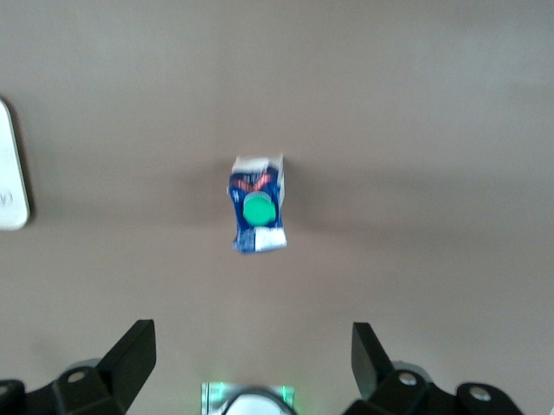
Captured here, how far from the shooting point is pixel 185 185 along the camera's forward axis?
0.55 meters

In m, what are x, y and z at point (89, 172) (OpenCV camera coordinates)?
(-0.309, -0.059, 0.541)

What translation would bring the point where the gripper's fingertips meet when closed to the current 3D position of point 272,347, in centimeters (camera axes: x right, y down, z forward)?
(-0.3, 21.2, 49.3)

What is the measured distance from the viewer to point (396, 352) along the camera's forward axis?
0.66 m

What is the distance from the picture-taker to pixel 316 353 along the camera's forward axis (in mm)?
662

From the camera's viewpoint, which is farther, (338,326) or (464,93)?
(338,326)

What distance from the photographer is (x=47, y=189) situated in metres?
0.55

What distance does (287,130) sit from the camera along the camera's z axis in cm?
52.2

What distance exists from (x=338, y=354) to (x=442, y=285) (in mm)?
241

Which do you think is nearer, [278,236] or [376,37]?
[278,236]

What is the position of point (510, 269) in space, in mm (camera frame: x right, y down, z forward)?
(420, 110, 603)

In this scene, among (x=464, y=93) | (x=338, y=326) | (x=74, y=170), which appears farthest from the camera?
(x=338, y=326)

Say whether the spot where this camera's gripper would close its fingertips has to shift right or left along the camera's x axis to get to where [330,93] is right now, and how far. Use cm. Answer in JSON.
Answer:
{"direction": "right", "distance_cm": 8.8}

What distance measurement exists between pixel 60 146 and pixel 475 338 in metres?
0.82

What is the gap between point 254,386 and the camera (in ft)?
2.26

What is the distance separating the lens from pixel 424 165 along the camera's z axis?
1.776 feet

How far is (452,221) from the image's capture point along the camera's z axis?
57.3 cm

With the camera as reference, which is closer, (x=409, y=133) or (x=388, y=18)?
(x=388, y=18)

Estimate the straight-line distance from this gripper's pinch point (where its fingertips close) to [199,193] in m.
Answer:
0.42

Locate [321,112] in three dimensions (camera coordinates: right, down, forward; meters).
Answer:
(0.065, -0.148, 0.514)

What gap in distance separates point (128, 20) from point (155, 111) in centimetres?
12.7

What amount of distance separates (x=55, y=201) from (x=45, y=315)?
0.771 feet

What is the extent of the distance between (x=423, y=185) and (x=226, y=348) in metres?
0.48

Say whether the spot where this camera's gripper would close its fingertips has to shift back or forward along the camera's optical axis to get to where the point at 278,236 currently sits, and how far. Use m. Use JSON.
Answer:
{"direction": "forward", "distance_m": 0.209}

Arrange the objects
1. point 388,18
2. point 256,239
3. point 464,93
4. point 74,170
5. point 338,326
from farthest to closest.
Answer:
point 338,326 > point 74,170 > point 464,93 > point 388,18 > point 256,239

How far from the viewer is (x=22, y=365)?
0.67 metres

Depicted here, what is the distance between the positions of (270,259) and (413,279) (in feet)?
0.86
